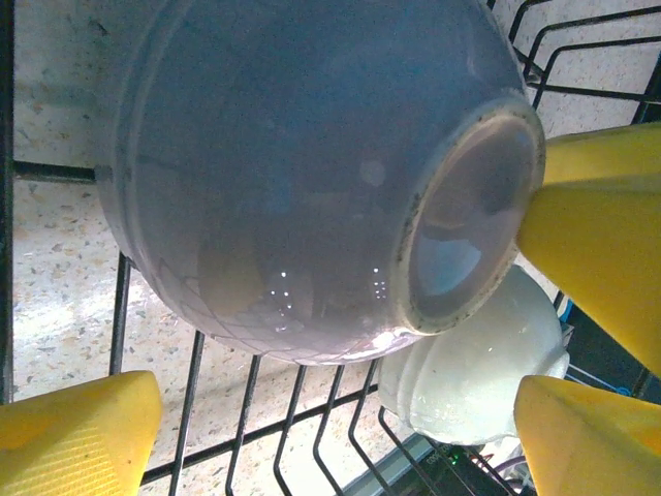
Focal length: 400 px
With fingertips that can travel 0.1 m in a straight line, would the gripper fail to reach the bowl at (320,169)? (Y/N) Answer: N
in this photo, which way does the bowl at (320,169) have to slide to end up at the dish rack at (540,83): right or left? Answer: right
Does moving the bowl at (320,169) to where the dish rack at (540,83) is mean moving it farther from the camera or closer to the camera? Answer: farther
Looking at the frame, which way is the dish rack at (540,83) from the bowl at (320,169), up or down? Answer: up
